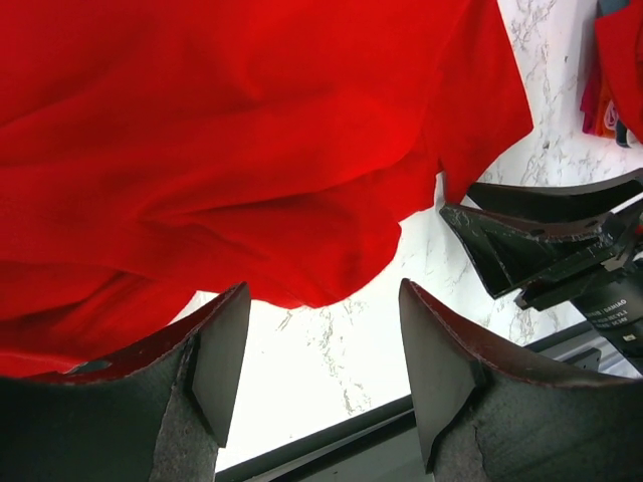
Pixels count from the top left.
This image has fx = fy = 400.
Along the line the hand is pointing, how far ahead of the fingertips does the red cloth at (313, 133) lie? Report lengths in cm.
7.7

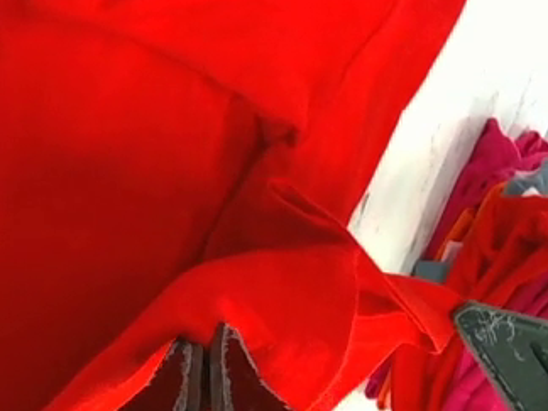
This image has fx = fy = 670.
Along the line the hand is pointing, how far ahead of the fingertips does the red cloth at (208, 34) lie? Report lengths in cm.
10.5

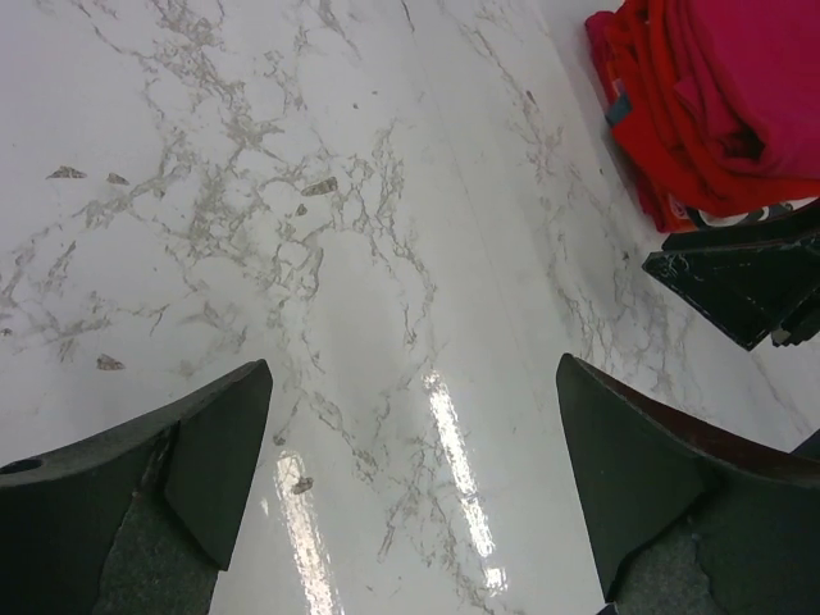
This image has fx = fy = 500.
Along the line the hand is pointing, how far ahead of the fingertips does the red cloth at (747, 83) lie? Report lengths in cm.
29.9

